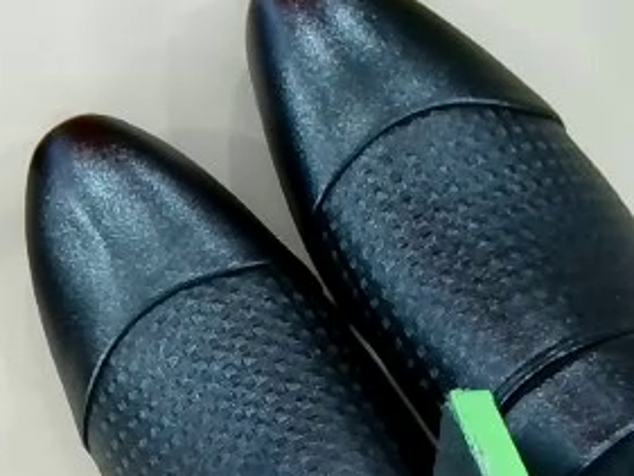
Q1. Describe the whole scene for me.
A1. Two black shoes with smooth, glossy toes and textured uppers lie side by side at an angle on a plain off-white surface. The toes point toward the upper left, and both shoes are partly cut off by the frame. A dark piece with a bright green strip, probably part of the gripper, pokes in at the bottom right of center.

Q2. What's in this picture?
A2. A close-up of a pair of dark, shiny dress shoes on a pale surface, with a bit of green at the bottom edge.

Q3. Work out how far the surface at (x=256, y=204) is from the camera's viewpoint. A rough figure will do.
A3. Approximately 255 millimeters.

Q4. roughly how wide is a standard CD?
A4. About 12 cm

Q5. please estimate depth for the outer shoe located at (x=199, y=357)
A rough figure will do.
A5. Approximately 198 millimeters.

